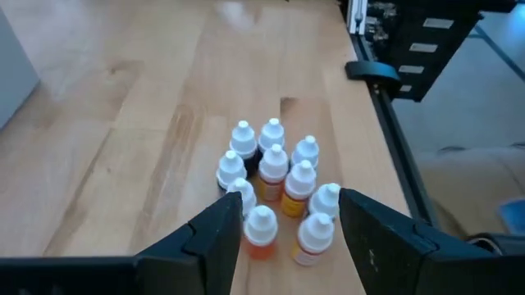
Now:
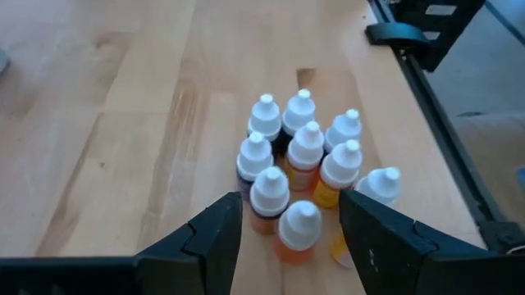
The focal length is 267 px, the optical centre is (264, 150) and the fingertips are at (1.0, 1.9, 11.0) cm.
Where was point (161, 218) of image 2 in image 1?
[153, 218]
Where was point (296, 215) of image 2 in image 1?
[255, 216]
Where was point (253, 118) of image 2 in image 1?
[233, 139]
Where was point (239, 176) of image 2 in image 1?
[219, 185]
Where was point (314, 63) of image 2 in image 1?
[296, 93]
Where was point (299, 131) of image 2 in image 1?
[267, 151]
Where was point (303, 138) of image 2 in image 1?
[269, 156]
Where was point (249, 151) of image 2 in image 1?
[226, 165]
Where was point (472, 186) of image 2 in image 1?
[420, 206]
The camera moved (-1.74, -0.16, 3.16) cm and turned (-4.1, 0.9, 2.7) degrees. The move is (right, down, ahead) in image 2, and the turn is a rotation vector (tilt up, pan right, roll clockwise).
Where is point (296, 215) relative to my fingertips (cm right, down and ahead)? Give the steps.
Match in image 1: (255, 216)
Lens distortion: small
With the camera's turn undone = (255, 216) rotated by (4.1, -0.9, -2.7) degrees = (254, 197)
Parallax in x = 254 - 296 = -42 px
Pixels from centre = 254 - 264 = -10 px
Depth = (focal length * move right - pixels from centre * move ahead) / parallax = (267 * (-1.74) - (-10) * 3.16) / (-42) = (-464.58 - (-31.6)) / (-42) = -432.98 / (-42) = 10.3 cm
Right of the camera = (x - centre x) * depth / focal length = (296 - 264) * 10.3 / 267 = 1.2 cm
Down from the camera = (y - centre y) * depth / focal length = (215 - 150) * 10.3 / 267 = 2.5 cm
Offset = (right, down, depth) - fingertips = (1.2, 2.5, 10.3) - (1.0, 1.9, 11.0) = (0.2, 0.6, -0.7) cm
Would the fingertips close on that exact spot? yes
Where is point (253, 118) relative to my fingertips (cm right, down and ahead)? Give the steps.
Match in image 1: (233, 139)
Lens distortion: small
With the camera's turn undone = (233, 139) rotated by (4.1, -0.9, -2.7) degrees = (228, 121)
Parallax in x = 228 - 253 = -25 px
Pixels from centre = 228 - 264 = -36 px
Depth = (focal length * move right - pixels from centre * move ahead) / parallax = (267 * (-1.74) - (-36) * 3.16) / (-25) = (-464.58 - (-113.76)) / (-25) = -350.82 / (-25) = 14.0 cm
Right of the camera = (x - centre x) * depth / focal length = (253 - 264) * 14.0 / 267 = -0.6 cm
Down from the camera = (y - centre y) * depth / focal length = (118 - 150) * 14.0 / 267 = -1.7 cm
Offset = (right, down, depth) - fingertips = (-0.6, -1.7, 14.0) - (1.0, 1.9, 11.0) = (-1.6, -3.6, 3.0) cm
Would the fingertips close on that exact spot? no
